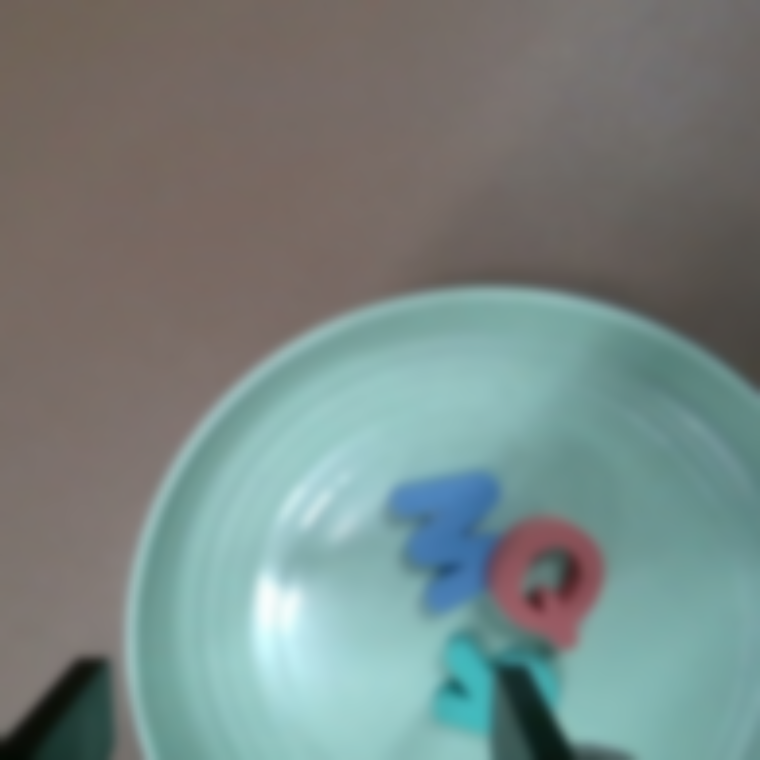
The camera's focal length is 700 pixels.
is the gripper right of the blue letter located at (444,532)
No
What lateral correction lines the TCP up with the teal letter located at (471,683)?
Right 4.7 cm
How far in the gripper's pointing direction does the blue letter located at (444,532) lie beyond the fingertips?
4.2 cm
